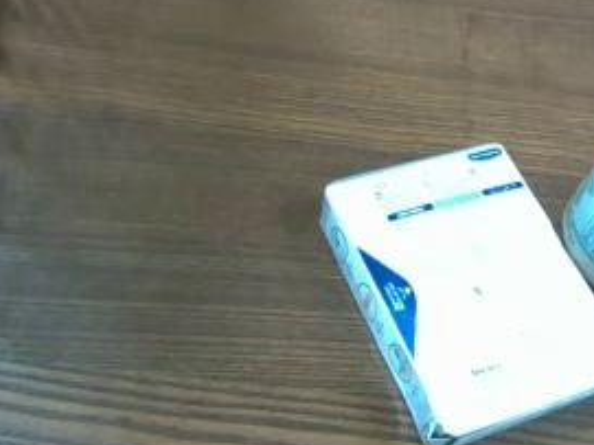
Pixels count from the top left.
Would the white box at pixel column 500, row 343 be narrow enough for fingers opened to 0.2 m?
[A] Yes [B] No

A

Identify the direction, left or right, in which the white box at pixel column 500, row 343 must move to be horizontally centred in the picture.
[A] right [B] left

B

